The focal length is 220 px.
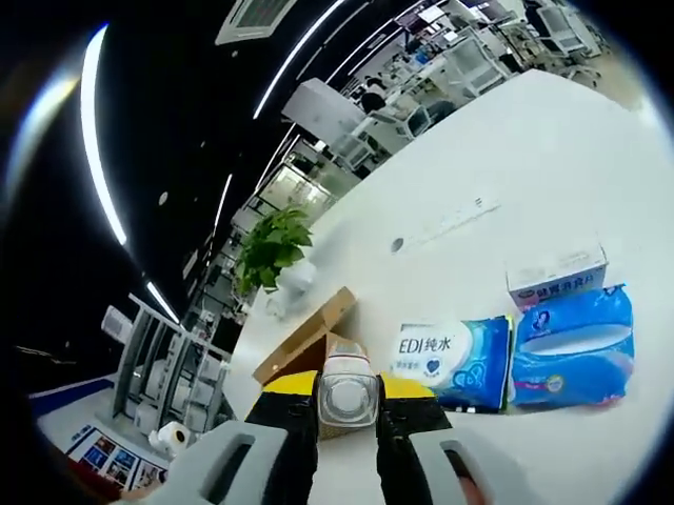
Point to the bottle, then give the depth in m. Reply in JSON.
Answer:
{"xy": [347, 394], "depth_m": 0.090}

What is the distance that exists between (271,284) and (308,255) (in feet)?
1.47

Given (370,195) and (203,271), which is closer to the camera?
(370,195)

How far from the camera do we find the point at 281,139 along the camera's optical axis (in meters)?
4.94

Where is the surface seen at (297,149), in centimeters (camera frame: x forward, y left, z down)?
(514.2, 134.9, -322.1)

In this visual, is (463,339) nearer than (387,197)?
Yes

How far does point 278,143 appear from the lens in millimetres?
4997

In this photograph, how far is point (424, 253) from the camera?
0.41m

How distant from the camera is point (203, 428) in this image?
5.007ft

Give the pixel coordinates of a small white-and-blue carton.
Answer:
[556,280]

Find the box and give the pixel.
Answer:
(302, 339)

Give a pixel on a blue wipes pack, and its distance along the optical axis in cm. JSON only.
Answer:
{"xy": [456, 363], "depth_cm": 18.2}

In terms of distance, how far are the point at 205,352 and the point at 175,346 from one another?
1293mm

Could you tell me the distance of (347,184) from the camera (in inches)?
177.10

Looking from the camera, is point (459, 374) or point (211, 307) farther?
point (211, 307)

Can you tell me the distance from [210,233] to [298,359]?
18.794 ft

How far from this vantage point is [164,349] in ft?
8.59

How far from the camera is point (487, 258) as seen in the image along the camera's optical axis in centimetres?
28.7

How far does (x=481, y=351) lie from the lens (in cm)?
17.7

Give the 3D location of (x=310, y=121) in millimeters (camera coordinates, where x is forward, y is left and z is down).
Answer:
(4376, 918, -3586)

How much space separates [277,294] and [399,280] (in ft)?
3.04
